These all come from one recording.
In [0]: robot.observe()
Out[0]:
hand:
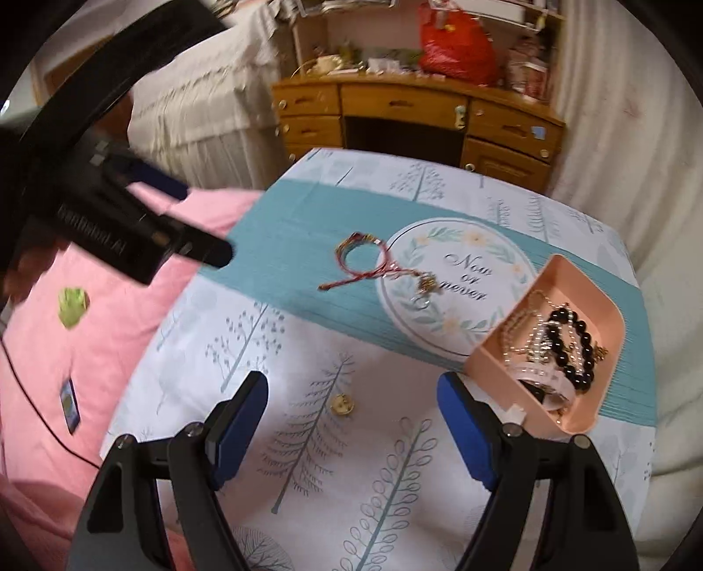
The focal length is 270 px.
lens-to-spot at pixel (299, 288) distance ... 0.294 m
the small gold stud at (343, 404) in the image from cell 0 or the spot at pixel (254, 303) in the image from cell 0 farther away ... the spot at pixel (254, 303) in the image from cell 0
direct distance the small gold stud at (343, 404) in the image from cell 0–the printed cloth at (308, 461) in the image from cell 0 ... 0.060 m
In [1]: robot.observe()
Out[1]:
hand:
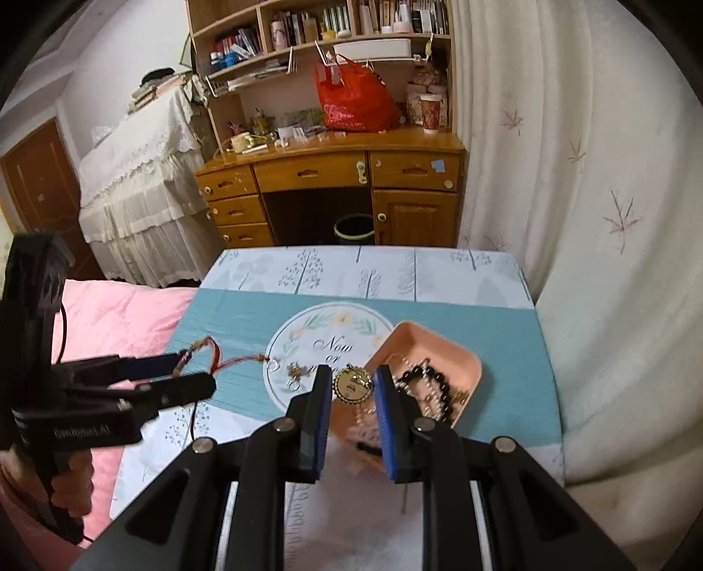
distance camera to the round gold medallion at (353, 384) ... 0.117 m
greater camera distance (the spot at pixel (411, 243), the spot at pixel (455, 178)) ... the spot at pixel (411, 243)
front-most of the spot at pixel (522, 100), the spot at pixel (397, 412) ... the spot at pixel (397, 412)
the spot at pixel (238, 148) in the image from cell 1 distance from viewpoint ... 1.024 m
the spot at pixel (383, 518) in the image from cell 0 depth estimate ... 0.164 m
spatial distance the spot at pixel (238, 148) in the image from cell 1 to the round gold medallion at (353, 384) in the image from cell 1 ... 1.295 m
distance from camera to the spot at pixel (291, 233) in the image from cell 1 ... 1.370 m
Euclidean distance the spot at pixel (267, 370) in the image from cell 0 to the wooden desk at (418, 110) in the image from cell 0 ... 0.971 m
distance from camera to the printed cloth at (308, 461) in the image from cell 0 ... 0.195 m
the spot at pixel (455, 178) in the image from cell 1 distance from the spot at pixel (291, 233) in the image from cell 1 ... 0.874 m
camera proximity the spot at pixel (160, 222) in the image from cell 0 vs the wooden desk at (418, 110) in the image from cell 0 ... the spot at pixel (160, 222) in the image from cell 0
